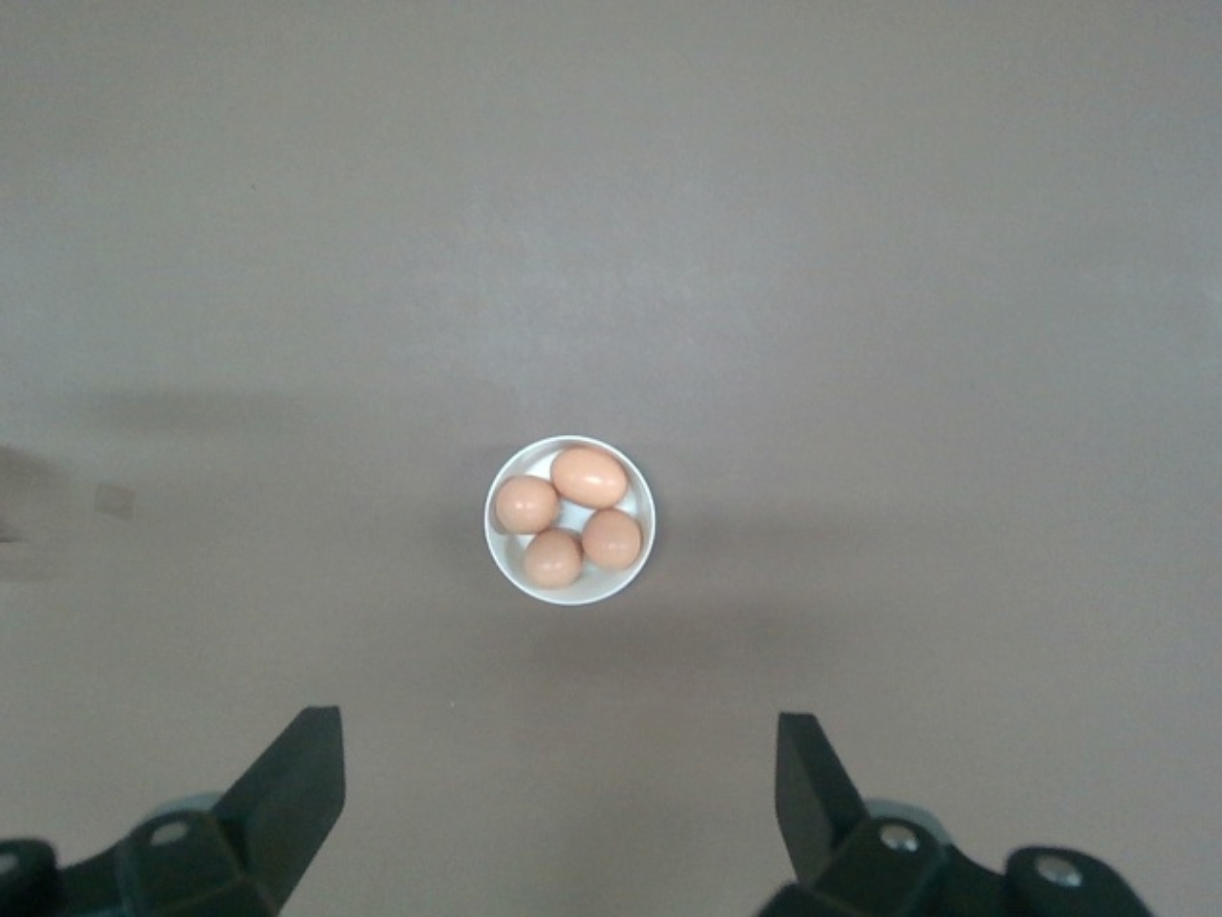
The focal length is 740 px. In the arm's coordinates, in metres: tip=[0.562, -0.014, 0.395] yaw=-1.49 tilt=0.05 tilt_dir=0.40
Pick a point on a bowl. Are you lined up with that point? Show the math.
Bowl: at (506, 551)
Where the gripper would land: (604, 512)
Error right in the picture ≈ -0.070 m
Error up in the picture ≈ -0.027 m
Picture right, in the arm's axes = (cos(yaw), sin(yaw)) = (cos(-1.49), sin(-1.49)) = (0.081, -0.997)
Picture up, in the arm's axes = (-sin(yaw), cos(yaw)) = (0.997, 0.081)
Move = error right × picture right + error up × picture up = -0.070 × (0.081, -0.997) + (-0.027) × (0.997, 0.081) = (-0.033, 0.068) m
Goal = tip + move = (0.562, -0.014) + (-0.033, 0.068) = (0.529, 0.054) m
Length of the move = √((-0.033)² + 0.068²) = 0.076 m
Lined up (within 0.02 m)? 0.076 ≥ 0.02, so no
